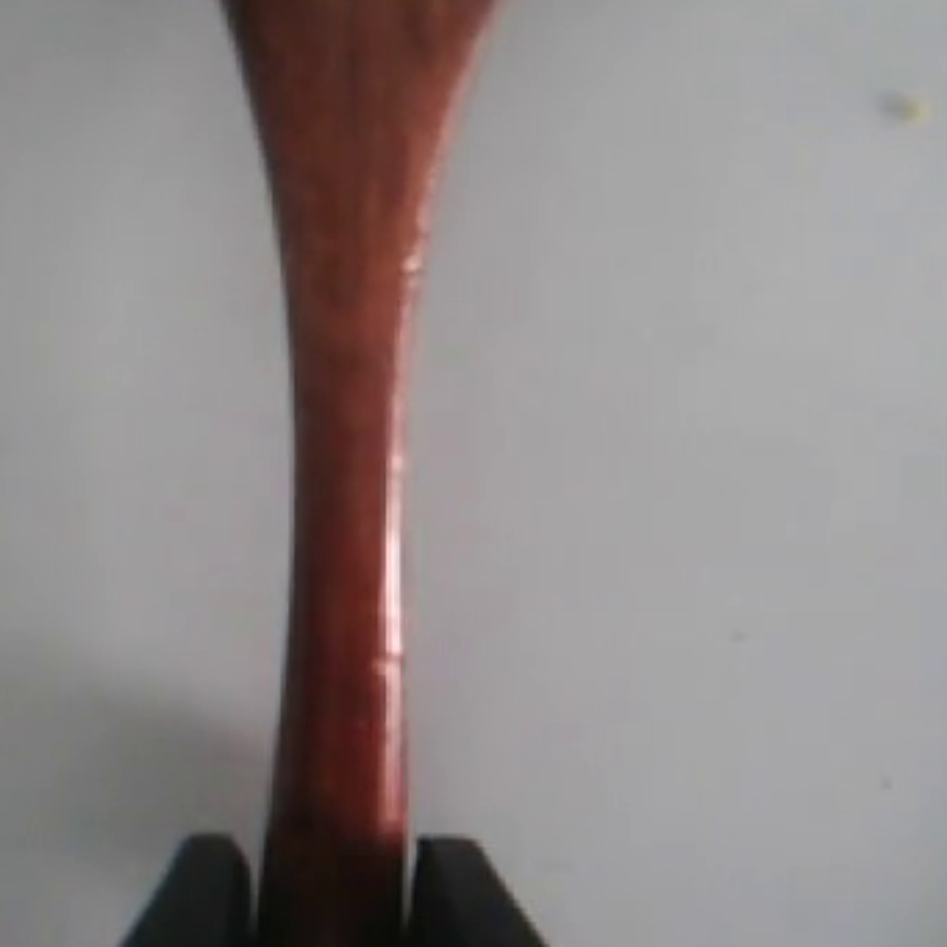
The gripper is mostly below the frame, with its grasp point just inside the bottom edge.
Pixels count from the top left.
In gripper coordinates, the offset from the fingertips to the wooden spoon is 0 cm right, 7 cm up and 0 cm back.
